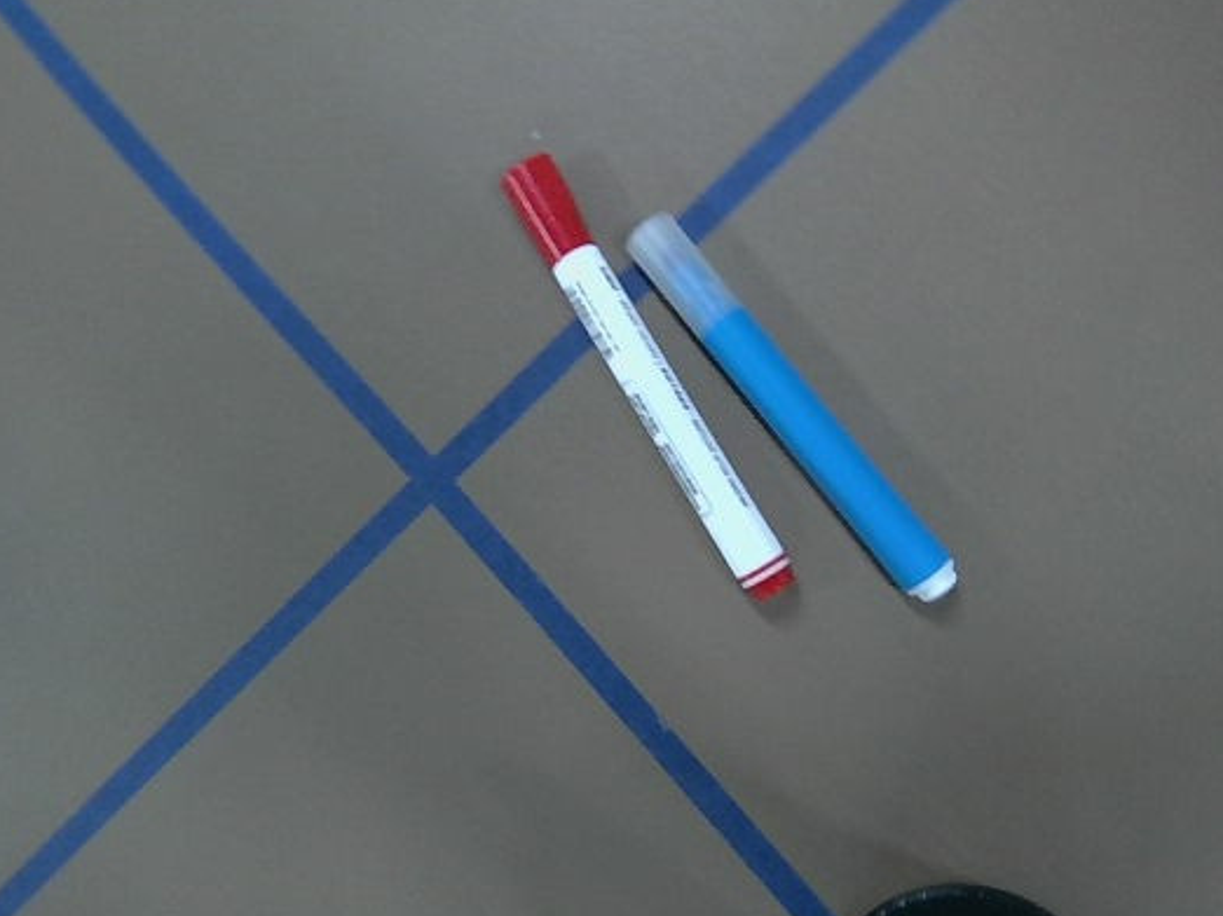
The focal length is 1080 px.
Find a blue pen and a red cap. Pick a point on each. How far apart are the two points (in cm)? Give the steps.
Blue pen: pixel (666, 254), depth ≈ 30.3 cm
Red cap: pixel (535, 188), depth ≈ 30.8 cm
Offset across the image ≈ 4.2 cm
Depth offset = 30.8 - 30.3 = 0.5 cm
Total distance = sqrt(offset across the image^2 + depth offset^2) = sqrt(4.2^2 + 0.5^2) = 4.2 cm
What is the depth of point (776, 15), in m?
0.305
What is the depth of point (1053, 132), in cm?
29.2
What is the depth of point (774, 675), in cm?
31.5
